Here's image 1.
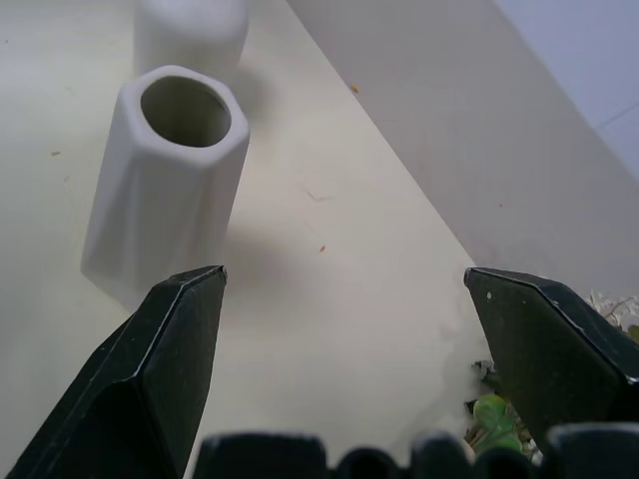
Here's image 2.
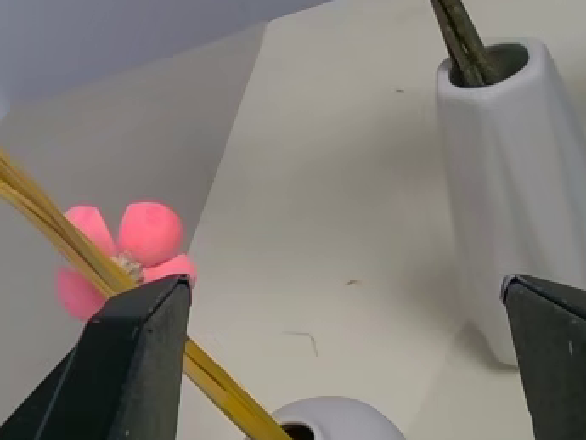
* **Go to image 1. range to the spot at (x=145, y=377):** 2.3 inches
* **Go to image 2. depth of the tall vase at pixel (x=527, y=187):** 10.4 inches
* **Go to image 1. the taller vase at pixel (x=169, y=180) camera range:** 5.5 inches
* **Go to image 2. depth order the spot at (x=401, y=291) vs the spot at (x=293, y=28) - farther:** the spot at (x=293, y=28)
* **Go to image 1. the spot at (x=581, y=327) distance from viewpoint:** 2.6 inches
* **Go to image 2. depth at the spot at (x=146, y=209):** 8.5 inches
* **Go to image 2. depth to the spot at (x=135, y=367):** 2.8 inches
